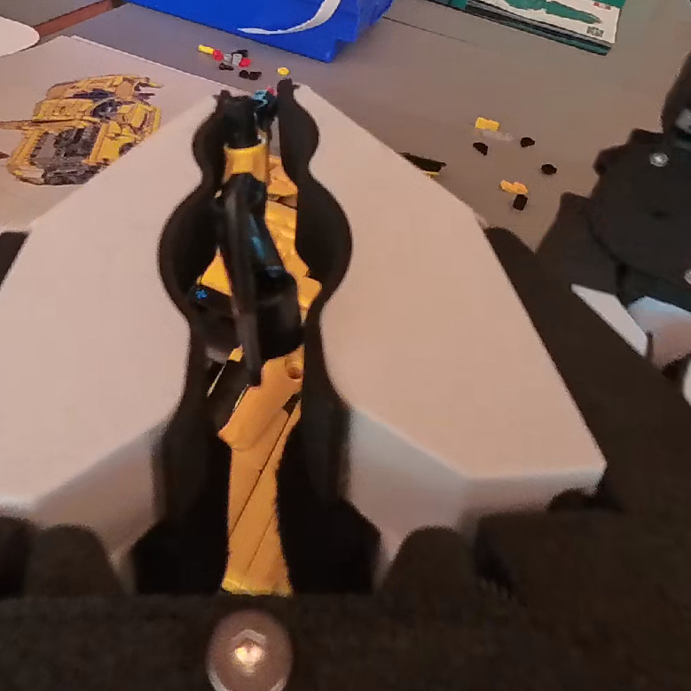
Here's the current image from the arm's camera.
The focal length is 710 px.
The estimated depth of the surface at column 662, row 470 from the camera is 7 cm.
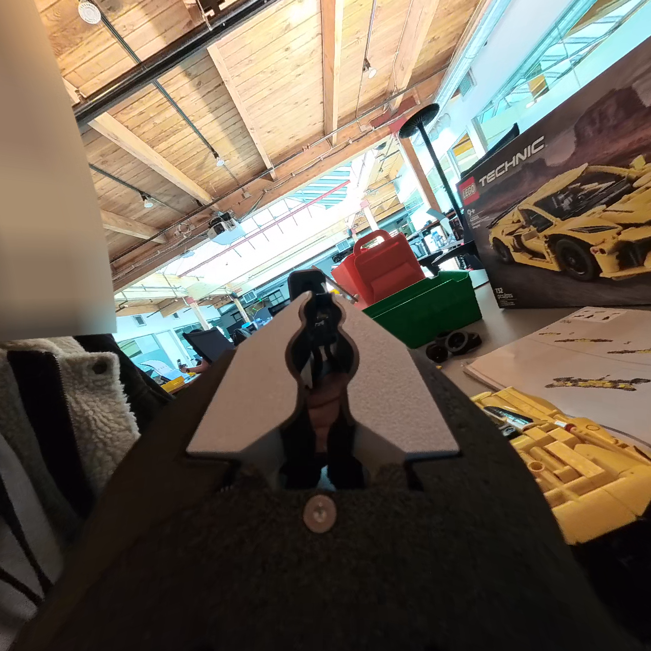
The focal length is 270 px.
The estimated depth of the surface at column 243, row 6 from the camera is 202 cm.
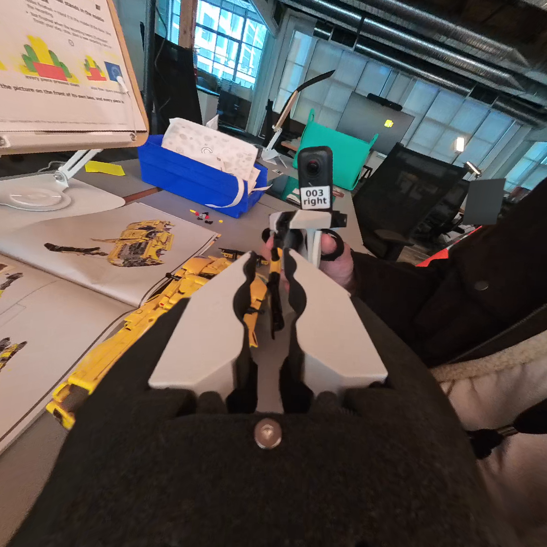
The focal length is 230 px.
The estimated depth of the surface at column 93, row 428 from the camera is 5 cm.
